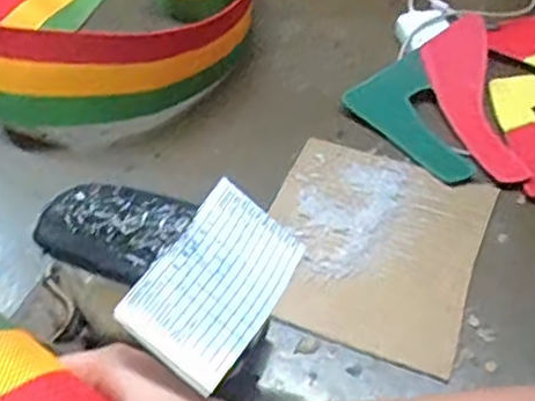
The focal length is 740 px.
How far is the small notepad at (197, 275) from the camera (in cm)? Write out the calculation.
Edge pixels: (270, 216), (154, 357)
True size ≈ 9.4 cm
Apparent size = √((270 − 154)² + (357 − 216)²) = 183 px
Depth = focal length × true size / apparent size = 740 × 9.4 / 183 = 38.0 cm
